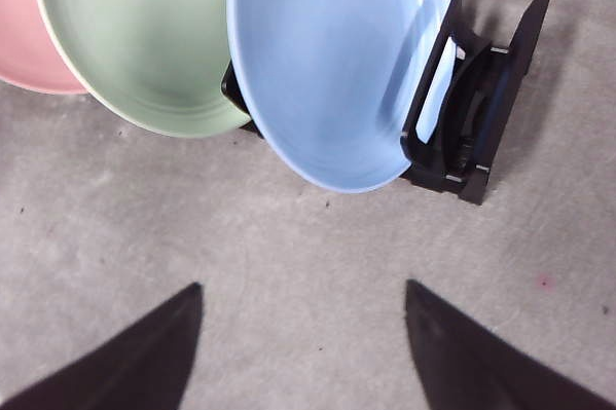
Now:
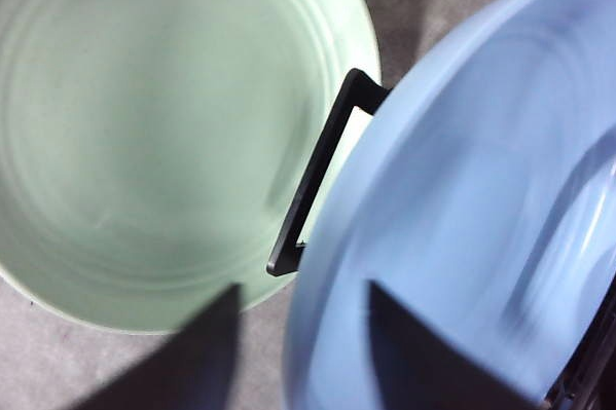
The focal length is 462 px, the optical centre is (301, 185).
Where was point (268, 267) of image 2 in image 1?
[224, 88]
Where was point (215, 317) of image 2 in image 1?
on the gripper
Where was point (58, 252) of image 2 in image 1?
[86, 51]
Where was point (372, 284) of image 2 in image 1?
on the gripper
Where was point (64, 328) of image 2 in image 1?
[51, 223]
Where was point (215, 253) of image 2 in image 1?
[187, 97]
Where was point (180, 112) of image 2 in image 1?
out of view
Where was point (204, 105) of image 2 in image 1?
out of view
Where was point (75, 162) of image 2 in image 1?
[102, 1]
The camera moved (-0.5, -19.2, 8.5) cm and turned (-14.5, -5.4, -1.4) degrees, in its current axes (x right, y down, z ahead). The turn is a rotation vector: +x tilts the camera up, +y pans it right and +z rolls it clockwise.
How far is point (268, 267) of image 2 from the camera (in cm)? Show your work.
In image 1: (224, 88)
Lens distortion: small
Corrected for the turn = (224, 88) rotated by (14.5, 5.4, 1.4) degrees = (268, -44)
Shift in y = -44 − 267 = -311 px
Pixels from centre = -44 − 185 = -229 px
Depth = (focal length × move down − pixels from centre × move ahead) / shift = (462 × (-19.2) − (-229) × 8.5) / (-311) = (-8870.4 − (-1946.5)) / (-311) = -6923.9 / (-311) = 22.3 cm
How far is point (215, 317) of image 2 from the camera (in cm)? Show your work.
In image 1: it moves with the camera, so can't triangulate
Depth by eye ≈ 10.0 cm
